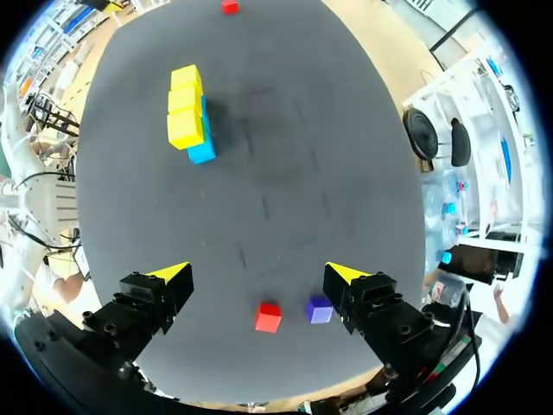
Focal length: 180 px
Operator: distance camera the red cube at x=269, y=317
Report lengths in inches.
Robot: 8.2 inches
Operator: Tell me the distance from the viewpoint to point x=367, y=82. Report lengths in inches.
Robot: 9.9 inches
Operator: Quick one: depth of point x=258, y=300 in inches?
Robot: 9.4 inches
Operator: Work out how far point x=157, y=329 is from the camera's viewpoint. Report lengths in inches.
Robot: 2.1 inches
